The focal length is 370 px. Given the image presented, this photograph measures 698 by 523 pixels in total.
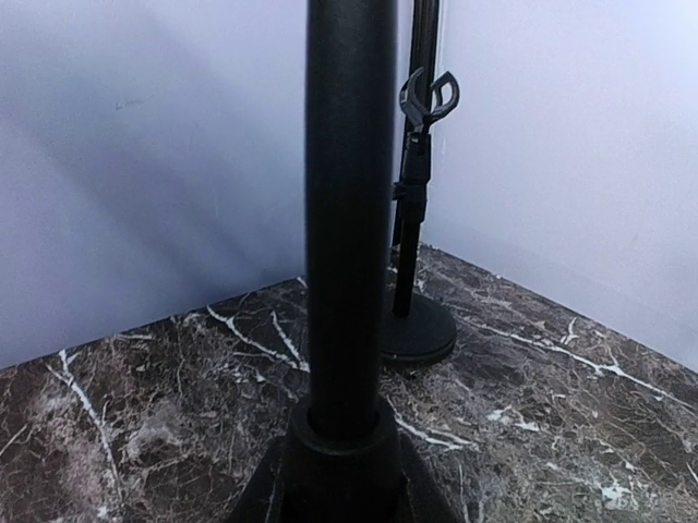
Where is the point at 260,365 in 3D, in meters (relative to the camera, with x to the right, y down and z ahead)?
(-0.066, 0.087, 0.303)

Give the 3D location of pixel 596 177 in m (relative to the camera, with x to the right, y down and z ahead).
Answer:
(0.317, -0.105, 0.377)

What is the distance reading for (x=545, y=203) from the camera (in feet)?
1.45

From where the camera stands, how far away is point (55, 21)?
21.6 centimetres

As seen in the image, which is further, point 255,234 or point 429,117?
point 255,234

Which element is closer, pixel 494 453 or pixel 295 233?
pixel 494 453

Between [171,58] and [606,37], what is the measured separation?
19.35 inches

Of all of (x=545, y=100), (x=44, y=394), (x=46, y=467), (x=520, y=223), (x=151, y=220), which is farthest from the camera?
(x=520, y=223)

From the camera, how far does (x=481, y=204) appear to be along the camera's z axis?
0.52 m

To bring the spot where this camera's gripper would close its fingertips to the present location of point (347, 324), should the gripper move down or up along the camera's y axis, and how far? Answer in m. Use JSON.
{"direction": "up", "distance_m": 0.043}

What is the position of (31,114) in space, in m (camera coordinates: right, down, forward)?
(-0.274, -0.132, 0.236)

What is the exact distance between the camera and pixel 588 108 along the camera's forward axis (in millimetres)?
361

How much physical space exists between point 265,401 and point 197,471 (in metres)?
0.08

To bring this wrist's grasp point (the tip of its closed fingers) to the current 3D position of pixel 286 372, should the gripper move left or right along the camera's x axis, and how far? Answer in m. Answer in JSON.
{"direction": "left", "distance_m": 0.044}

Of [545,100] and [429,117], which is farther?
[545,100]

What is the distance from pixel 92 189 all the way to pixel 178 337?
0.17 m

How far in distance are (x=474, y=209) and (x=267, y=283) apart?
0.32 m

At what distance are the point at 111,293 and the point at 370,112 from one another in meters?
0.39

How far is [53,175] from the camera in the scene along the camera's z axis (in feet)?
0.89

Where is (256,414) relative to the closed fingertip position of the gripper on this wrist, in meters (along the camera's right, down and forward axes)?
(-0.060, 0.059, 0.161)

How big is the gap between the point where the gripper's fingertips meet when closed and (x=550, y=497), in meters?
0.20

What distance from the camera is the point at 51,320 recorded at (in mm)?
306

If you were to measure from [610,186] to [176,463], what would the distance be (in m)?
0.52

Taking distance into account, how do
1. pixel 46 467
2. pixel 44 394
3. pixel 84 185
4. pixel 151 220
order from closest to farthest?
pixel 46 467 → pixel 44 394 → pixel 84 185 → pixel 151 220

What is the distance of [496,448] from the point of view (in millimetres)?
230

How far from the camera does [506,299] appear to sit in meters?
0.43

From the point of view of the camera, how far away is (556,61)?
0.37 m
